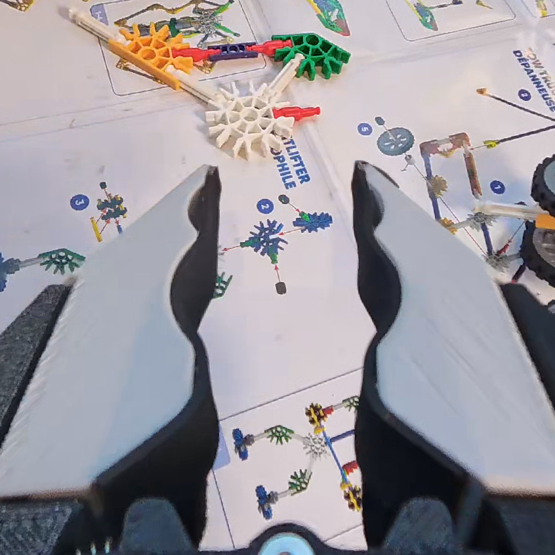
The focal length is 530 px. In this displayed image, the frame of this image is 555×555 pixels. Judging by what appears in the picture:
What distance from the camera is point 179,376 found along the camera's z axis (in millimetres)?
78

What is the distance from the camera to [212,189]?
0.410 feet

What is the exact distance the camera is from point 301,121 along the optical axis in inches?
9.05

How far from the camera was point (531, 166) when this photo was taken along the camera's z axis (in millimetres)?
236

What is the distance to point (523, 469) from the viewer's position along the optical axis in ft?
0.217

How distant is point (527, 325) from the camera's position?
85 millimetres

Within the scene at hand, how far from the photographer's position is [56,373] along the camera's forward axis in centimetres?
7.9

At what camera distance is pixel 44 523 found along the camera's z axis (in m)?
0.063
